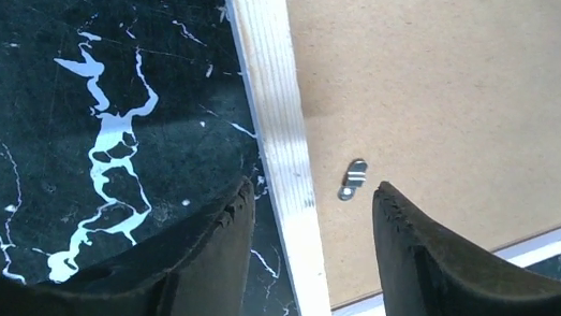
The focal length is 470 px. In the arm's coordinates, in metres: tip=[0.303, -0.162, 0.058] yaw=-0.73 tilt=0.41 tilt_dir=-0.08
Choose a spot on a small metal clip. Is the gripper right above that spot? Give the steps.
Small metal clip: pixel (354, 178)
Spot straight below the gripper: (293, 148)
Offset right in the image ≈ 0.028 m
Offset up in the image ≈ -0.028 m
Image right, in the arm's axes = (cos(yaw), sin(yaw)) = (cos(-0.73), sin(-0.73)) = (0.745, -0.667)
Image up, in the arm's axes = (-sin(yaw), cos(yaw)) = (0.667, 0.745)
Move = offset right · image right + offset up · image up = 0.028 · (0.745, -0.667) + (-0.028) · (0.667, 0.745) = (0.002, -0.040) m
Target = tip + move = (0.303, -0.162) + (0.002, -0.040) = (0.305, -0.202) m
Distance to move = √(0.002² + (-0.040)²) = 0.040 m
Lined up (within 0.02 m)? 0.040 ≥ 0.02, so no
